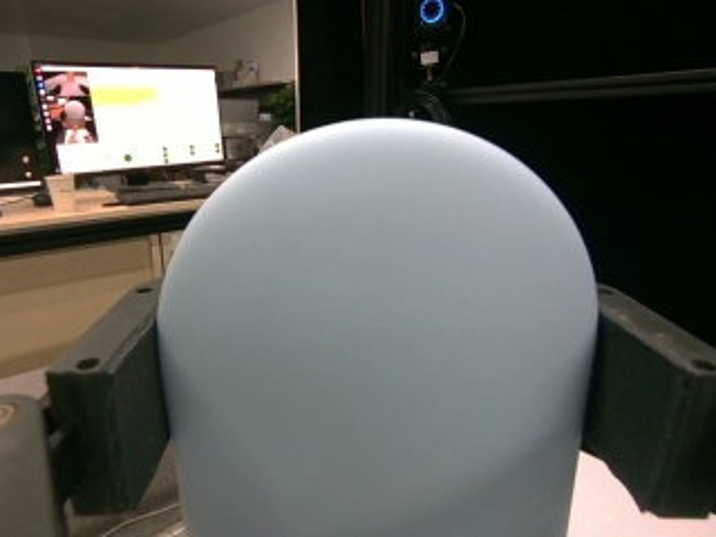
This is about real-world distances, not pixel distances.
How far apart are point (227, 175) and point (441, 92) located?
3.363 feet

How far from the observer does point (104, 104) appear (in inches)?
62.06

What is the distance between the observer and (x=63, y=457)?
6.4cm

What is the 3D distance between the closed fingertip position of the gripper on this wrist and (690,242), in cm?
103.6

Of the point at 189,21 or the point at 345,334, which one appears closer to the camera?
the point at 345,334

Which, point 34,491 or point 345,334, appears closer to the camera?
point 34,491

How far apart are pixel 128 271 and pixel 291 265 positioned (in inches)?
60.77

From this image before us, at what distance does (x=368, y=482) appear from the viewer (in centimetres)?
7.7

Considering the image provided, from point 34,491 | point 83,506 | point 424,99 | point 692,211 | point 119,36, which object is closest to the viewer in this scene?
point 34,491

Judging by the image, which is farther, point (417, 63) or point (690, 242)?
point (417, 63)

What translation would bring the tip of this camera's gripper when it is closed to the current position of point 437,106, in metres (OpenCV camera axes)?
(0.185, -0.395, 1.061)

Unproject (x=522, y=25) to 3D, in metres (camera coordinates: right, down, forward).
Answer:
(0.356, -0.529, 1.077)

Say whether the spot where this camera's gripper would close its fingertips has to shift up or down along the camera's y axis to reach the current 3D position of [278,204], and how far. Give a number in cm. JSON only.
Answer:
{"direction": "up", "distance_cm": 1.8}

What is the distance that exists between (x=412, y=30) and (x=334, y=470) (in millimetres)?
1262

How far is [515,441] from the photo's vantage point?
0.258 feet

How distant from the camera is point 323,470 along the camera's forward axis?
0.077 metres

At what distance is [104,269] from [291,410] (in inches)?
59.85

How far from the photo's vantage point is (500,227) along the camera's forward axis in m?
0.078

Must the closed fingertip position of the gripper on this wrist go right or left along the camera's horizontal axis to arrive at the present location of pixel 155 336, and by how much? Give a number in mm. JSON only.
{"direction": "left", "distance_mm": 38}

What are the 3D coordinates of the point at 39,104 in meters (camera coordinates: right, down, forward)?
(-1.001, -0.517, 1.452)

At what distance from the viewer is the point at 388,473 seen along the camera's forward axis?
0.076 metres

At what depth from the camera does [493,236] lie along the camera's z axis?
77 mm

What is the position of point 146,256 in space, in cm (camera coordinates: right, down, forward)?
(-66.2, -3.8, 147.7)

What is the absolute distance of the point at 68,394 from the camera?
0.067 meters

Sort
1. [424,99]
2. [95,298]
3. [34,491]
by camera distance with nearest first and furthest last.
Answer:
[34,491], [424,99], [95,298]

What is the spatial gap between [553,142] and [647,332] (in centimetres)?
111.1

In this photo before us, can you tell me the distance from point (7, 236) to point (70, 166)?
888 mm
